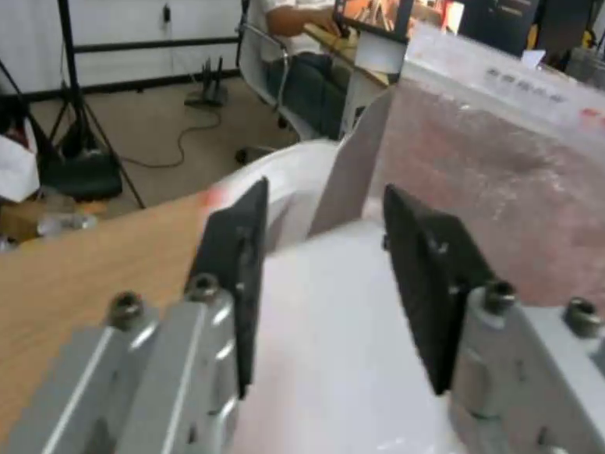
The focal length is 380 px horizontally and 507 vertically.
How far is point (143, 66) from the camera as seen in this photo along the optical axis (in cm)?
268.3

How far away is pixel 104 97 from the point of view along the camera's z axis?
259.0cm

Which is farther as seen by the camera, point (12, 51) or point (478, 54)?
point (12, 51)

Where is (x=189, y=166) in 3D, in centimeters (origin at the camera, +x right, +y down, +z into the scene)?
(-68.5, -27.6, 225.9)

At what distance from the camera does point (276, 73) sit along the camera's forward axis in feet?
5.945

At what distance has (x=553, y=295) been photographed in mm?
300

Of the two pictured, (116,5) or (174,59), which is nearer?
(116,5)

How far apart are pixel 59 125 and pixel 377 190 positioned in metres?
2.441

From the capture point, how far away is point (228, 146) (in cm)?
249.7

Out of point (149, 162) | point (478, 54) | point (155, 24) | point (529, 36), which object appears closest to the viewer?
point (478, 54)

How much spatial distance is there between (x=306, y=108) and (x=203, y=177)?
0.771 metres

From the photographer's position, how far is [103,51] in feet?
8.029

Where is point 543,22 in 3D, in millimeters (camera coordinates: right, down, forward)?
(784, -500, 1220)

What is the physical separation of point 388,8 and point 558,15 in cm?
60.5

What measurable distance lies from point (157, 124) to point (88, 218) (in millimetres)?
1100

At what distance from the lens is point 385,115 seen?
12.67 inches

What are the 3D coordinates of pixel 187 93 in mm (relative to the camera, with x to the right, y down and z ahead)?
(-890, -774, 2879)

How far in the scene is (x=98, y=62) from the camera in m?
2.497

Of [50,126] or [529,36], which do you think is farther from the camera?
[50,126]

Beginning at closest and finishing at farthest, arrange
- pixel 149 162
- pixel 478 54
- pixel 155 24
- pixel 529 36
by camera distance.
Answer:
pixel 478 54 < pixel 529 36 < pixel 149 162 < pixel 155 24

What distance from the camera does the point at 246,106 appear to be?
9.677 ft

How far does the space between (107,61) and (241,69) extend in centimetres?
119.1

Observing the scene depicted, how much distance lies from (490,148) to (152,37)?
9.188ft
